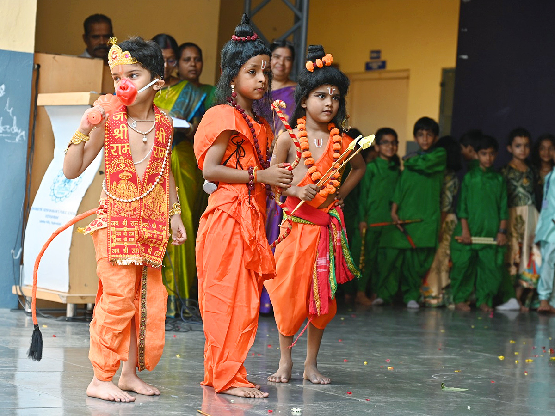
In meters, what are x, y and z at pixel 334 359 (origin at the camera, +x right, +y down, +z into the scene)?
(0.33, 0.88, 9.12)

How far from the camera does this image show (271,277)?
281 inches

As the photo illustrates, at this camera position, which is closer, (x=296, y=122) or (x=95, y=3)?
(x=296, y=122)

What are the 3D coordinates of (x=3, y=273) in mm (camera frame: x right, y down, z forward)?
(-1975, 476, 11405)

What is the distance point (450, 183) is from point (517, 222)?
0.81 m

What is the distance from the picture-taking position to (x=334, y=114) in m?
7.90

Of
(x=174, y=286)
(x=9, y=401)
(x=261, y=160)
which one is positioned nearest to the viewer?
(x=9, y=401)

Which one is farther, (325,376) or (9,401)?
(325,376)

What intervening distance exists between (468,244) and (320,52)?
8.43 meters

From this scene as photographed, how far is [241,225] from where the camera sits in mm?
6929

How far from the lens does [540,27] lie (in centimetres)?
1777

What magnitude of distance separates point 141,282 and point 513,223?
34.3 ft

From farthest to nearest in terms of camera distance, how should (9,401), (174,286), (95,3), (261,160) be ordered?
(95,3)
(174,286)
(261,160)
(9,401)

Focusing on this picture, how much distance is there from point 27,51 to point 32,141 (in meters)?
0.66

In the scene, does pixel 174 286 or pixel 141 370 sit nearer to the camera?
pixel 141 370

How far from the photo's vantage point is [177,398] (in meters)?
6.46

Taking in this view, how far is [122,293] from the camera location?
20.7 feet

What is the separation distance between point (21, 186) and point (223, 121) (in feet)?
16.1

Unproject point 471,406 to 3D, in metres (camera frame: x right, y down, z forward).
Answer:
(0.85, 0.87, 6.94)

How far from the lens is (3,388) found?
6360 millimetres

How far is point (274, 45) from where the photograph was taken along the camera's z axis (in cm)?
1240

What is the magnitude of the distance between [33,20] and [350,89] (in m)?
11.8

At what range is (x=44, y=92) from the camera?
1178 centimetres
